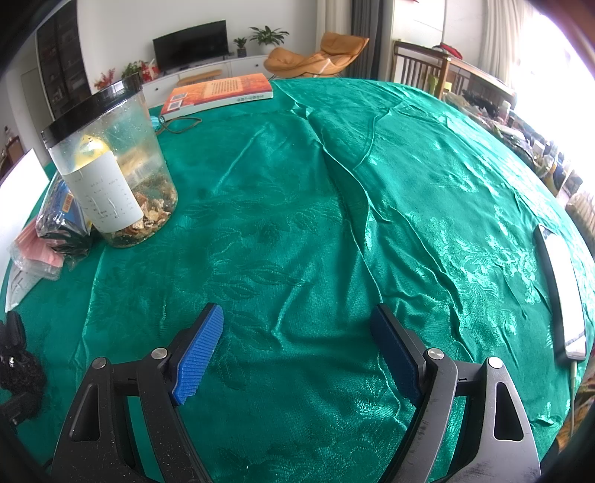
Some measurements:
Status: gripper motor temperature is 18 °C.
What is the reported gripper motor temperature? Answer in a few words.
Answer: 18 °C
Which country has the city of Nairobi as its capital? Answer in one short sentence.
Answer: Nairobi is the capital of Kenya.
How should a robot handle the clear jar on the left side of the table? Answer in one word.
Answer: Gently
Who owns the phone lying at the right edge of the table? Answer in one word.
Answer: Unknown
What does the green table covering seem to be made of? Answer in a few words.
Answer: Shiny patterned fabric
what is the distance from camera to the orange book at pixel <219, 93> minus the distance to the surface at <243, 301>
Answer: Something like 20.7 centimetres.
